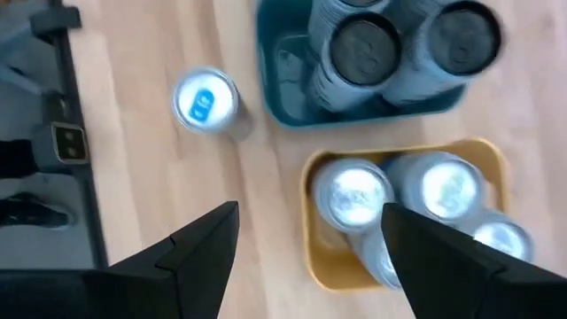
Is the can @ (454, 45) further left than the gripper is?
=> No
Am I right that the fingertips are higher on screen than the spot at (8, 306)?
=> Yes
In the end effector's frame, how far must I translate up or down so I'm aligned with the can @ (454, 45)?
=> Up by 6.2 centimeters
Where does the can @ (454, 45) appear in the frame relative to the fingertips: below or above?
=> Above
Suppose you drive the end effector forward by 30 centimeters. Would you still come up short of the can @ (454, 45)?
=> No
